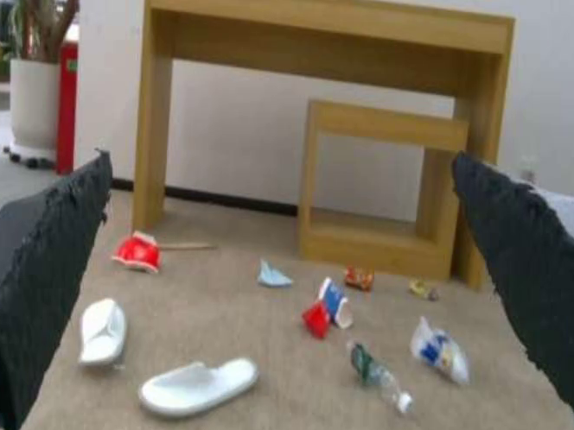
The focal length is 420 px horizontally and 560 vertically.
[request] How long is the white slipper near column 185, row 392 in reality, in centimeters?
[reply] Roughly 23.7 centimeters.
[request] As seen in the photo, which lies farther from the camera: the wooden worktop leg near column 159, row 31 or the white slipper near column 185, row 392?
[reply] The wooden worktop leg.
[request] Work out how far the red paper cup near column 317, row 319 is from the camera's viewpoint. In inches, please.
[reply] Roughly 43.7 inches.
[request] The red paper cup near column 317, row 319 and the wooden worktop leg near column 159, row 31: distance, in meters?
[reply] Roughly 1.024 meters.
